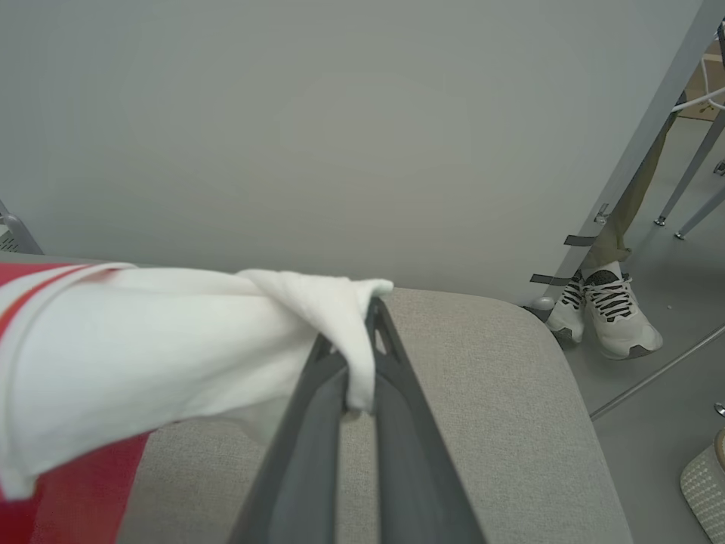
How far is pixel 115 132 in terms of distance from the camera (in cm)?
60.6

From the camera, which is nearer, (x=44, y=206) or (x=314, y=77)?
(x=314, y=77)

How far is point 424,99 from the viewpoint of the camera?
0.502 meters

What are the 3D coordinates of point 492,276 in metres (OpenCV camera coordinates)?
(0.242, 0.008, 0.700)

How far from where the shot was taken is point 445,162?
0.559 m

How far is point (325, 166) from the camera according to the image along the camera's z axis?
592mm

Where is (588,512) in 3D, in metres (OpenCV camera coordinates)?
(0.209, 0.222, 0.342)

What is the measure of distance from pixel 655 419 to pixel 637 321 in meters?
0.272

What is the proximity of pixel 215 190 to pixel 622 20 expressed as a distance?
0.625 metres

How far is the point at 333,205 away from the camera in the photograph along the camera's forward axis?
64.2 cm

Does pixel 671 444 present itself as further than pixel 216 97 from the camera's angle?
Yes

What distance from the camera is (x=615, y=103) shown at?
472 millimetres

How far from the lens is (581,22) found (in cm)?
41.9

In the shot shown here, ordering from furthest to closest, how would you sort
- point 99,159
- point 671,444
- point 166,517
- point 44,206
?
point 671,444 > point 44,206 > point 99,159 > point 166,517

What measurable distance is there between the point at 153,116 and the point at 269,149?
196mm

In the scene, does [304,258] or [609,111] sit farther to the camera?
[304,258]

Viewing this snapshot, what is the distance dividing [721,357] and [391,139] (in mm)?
1167

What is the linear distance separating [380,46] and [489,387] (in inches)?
17.21

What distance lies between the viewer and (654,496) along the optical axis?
0.760m

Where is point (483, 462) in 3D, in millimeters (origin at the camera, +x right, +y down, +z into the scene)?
(117, 184, 360)

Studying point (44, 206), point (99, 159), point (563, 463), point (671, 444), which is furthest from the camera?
point (671, 444)

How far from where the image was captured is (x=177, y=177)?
65.2 centimetres

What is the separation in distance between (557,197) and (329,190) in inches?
14.04
